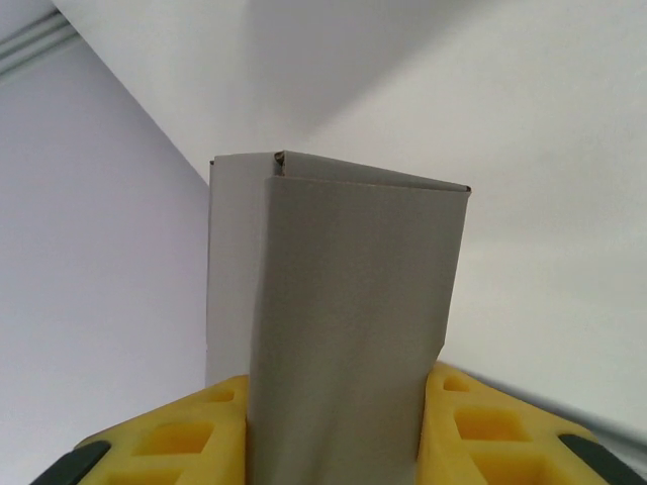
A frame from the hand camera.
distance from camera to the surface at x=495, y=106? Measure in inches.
6.3 inches, roughly.

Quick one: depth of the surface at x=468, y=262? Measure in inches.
That's 9.9 inches.

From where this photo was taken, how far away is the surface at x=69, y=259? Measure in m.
About 0.631 metres.

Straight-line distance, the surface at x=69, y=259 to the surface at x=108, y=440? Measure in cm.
About 68.1 centimetres.

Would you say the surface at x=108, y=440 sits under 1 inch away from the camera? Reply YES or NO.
NO

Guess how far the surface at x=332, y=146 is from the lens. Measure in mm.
I'd estimate 279 millimetres.

